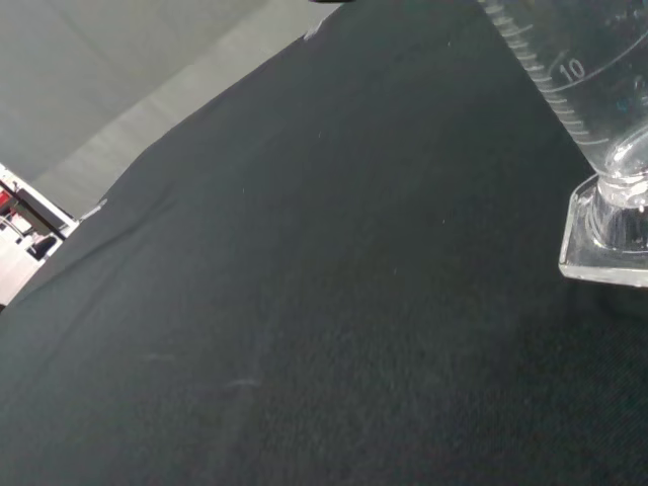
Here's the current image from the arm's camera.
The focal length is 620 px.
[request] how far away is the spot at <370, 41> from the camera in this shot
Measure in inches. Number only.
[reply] 19.6
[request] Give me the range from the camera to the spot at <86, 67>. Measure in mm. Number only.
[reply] 1881
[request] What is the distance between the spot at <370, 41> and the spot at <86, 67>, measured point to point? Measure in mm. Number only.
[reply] 1620
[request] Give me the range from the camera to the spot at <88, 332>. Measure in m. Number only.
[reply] 0.403
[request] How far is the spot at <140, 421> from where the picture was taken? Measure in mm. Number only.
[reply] 259
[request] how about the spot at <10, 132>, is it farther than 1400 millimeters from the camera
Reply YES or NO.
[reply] YES.
